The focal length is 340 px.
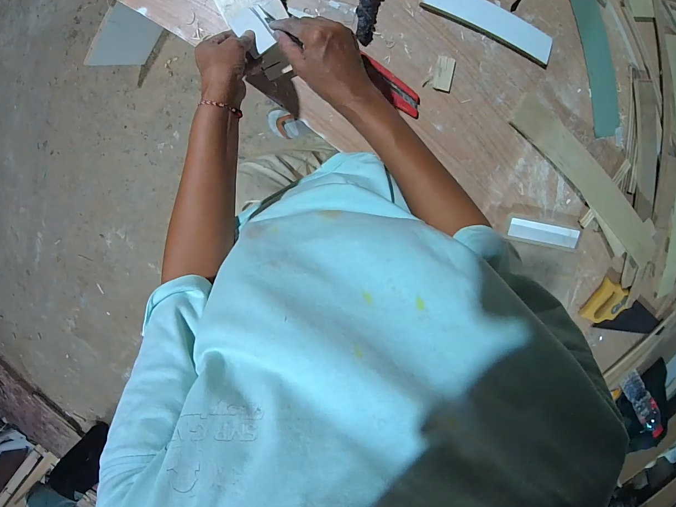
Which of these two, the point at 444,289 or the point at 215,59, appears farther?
the point at 215,59

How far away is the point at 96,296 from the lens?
65.64 inches

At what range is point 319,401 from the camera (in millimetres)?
187

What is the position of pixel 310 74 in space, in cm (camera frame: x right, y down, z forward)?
(-2.0, -16.7, 28.6)

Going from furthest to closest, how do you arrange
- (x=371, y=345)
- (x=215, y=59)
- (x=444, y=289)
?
(x=215, y=59) > (x=444, y=289) > (x=371, y=345)

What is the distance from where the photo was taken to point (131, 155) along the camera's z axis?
125.3 cm

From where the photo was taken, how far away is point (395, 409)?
172 millimetres

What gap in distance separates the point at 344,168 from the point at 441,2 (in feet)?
0.878

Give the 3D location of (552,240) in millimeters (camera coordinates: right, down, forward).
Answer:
(359, -16, 482)

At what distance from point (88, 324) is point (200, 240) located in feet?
7.229

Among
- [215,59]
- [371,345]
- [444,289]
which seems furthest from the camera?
[215,59]

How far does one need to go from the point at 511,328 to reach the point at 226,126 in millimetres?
300

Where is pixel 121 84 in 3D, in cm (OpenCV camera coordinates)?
(-88.7, -71.7, 108.2)

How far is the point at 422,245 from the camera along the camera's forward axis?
0.253m

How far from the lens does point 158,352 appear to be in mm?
216

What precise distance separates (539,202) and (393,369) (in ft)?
1.420

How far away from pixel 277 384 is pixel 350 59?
0.277 metres

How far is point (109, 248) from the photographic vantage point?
1.483 metres

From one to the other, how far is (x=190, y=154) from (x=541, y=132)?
1.485 feet

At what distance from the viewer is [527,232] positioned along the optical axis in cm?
47.9

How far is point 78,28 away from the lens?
929 mm

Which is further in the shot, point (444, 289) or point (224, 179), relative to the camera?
point (224, 179)

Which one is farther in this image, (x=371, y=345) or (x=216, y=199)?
(x=216, y=199)
